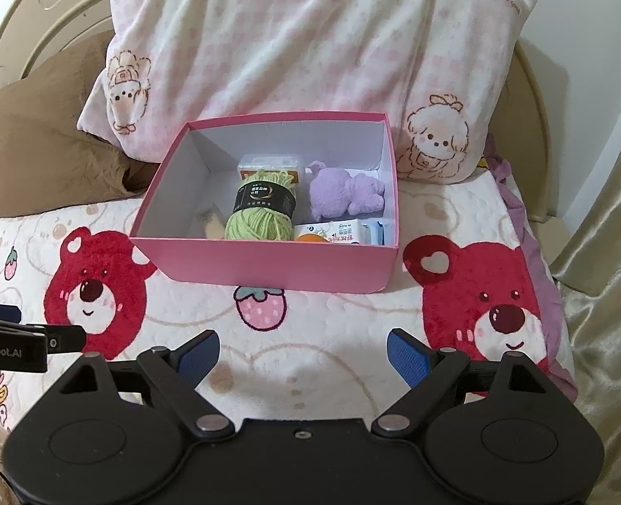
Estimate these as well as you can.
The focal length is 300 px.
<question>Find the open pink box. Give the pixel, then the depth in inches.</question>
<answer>(265, 264), 12.2 inches</answer>
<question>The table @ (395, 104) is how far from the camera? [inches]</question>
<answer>no table in this image</answer>
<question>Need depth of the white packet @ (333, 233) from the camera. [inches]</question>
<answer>13.9 inches</answer>
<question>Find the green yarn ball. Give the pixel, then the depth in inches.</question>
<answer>(261, 214), 13.2 inches</answer>
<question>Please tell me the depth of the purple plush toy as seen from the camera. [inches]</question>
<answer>15.3 inches</answer>
